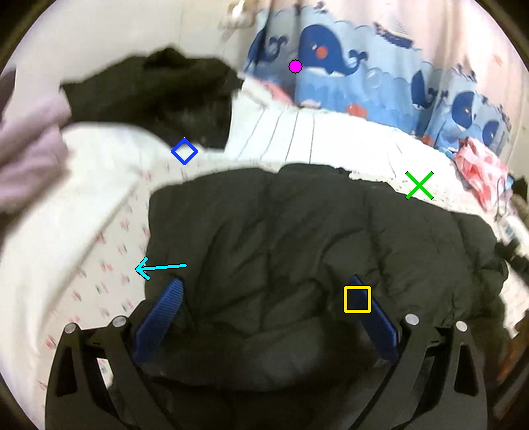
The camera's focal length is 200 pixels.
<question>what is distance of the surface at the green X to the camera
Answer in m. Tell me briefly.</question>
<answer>Somewhere near 0.440 metres.</answer>
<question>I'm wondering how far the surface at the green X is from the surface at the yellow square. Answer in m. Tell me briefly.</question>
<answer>0.535 metres or so.</answer>
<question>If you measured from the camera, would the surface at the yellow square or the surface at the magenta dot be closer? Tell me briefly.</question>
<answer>Should be the surface at the yellow square.</answer>
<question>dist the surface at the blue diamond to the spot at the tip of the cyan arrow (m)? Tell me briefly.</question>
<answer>About 0.299 metres.</answer>
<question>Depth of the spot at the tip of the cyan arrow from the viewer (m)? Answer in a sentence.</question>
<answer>I'd say 0.195 metres.</answer>
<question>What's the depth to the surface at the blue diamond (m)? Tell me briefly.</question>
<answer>Roughly 0.404 metres.</answer>
